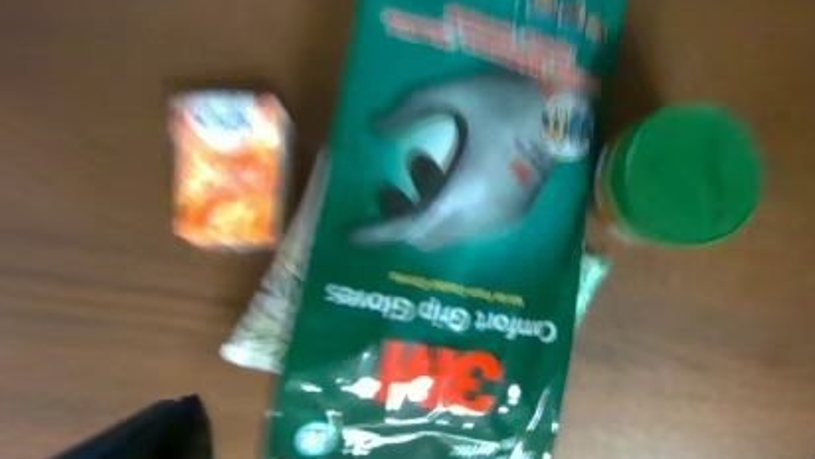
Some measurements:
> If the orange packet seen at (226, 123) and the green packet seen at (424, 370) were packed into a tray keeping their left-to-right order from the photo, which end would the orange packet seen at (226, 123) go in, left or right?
Left
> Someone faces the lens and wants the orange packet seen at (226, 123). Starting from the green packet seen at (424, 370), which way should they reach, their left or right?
Right
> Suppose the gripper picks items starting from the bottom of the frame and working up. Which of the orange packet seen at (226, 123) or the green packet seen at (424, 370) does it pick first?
The green packet
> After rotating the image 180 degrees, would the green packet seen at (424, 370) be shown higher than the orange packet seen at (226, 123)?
Yes
